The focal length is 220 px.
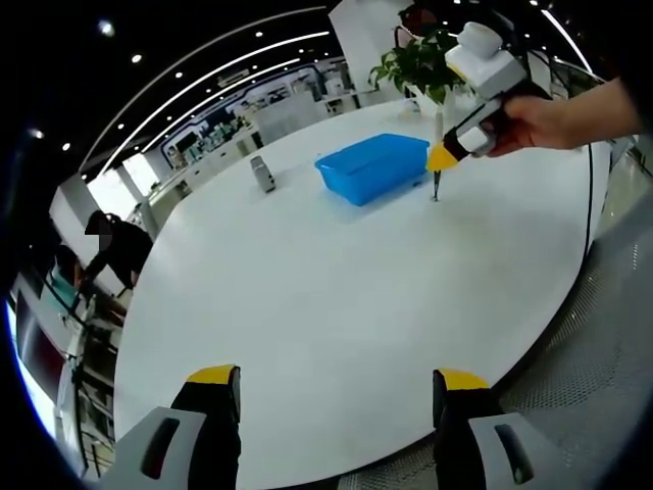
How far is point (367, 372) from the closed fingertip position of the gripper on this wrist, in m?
0.057

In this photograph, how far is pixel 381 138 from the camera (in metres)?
0.369

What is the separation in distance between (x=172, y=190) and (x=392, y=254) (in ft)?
12.272

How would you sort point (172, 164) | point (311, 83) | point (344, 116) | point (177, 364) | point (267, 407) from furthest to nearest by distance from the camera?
point (172, 164) → point (311, 83) → point (344, 116) → point (177, 364) → point (267, 407)

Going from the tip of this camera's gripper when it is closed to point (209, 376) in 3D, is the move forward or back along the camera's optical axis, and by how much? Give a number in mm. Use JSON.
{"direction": "back", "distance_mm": 32}

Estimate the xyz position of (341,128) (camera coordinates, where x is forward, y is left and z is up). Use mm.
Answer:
(695, -7, 518)

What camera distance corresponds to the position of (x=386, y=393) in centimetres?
14.5

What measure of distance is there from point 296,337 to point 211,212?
1.645 feet

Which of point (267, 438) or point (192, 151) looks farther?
point (192, 151)

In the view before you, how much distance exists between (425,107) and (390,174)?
54.7cm

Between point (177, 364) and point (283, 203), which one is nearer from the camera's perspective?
point (177, 364)

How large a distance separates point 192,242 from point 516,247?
621 mm

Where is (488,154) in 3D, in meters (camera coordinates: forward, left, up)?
(0.194, -0.184, 0.137)

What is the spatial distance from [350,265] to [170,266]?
0.453m

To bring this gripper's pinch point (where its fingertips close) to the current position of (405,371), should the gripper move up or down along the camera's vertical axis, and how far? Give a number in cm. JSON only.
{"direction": "down", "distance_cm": 2.6}

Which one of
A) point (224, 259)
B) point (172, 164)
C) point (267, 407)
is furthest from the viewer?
point (172, 164)

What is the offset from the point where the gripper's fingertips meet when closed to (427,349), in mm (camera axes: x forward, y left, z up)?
(42, -68, -11)

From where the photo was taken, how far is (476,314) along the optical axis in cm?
16.0

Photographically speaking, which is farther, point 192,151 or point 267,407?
point 192,151

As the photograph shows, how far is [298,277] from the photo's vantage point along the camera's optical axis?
0.254 meters

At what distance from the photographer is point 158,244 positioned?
1.876 ft

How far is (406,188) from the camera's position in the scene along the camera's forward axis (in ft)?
1.015

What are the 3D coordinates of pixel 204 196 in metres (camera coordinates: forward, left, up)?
(0.685, 0.521, 0.267)

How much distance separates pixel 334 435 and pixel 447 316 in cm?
13.8

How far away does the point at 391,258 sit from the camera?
230 mm

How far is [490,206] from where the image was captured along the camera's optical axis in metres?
0.234

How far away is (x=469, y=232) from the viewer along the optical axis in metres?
0.220
